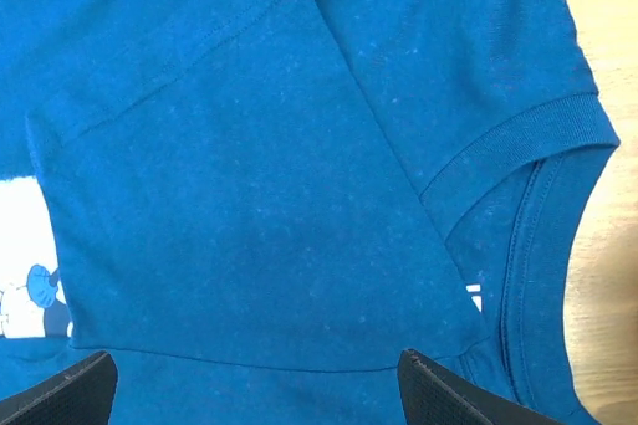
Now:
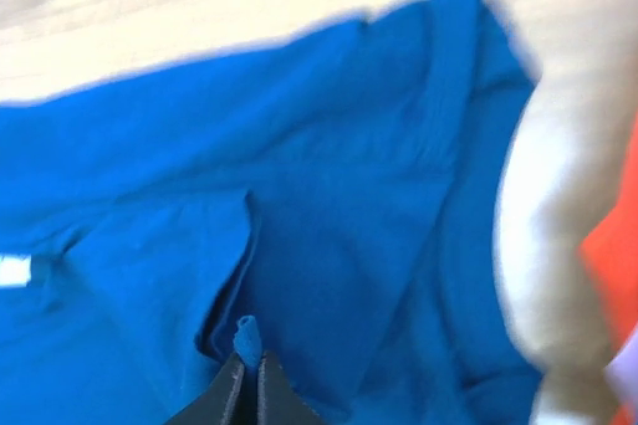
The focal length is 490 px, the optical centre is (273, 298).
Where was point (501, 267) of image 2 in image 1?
[567, 329]
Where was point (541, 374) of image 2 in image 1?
out of view
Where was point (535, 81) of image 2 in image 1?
[612, 141]
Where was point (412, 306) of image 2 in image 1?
[476, 367]
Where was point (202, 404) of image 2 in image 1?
on the gripper
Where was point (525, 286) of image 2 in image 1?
[590, 348]
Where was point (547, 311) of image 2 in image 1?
[611, 372]
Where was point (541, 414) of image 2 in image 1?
out of view
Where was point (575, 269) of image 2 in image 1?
out of view
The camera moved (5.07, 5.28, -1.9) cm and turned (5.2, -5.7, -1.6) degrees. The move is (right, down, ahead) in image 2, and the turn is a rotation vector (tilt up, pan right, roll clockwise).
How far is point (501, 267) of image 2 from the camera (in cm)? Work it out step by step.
In image 1: (567, 329)
Lens distortion: small
With the camera's turn undone = (567, 329) rotated by (-5.2, 5.7, 1.6) degrees = (640, 387)
Shift in x = 640 - 501 = 139 px
Pixels from centre = 640 - 273 = 367 px
Depth = (focal length × move right - pixels from centre × move ahead) / shift = (490 × 5.07 - 367 × (-1.9)) / 139 = (2484.3 - (-697.3)) / 139 = 3181.6 / 139 = 22.9 cm
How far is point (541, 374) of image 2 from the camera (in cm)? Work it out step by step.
In image 1: out of view, so can't triangulate
Depth by eye ≈ 22.1 cm
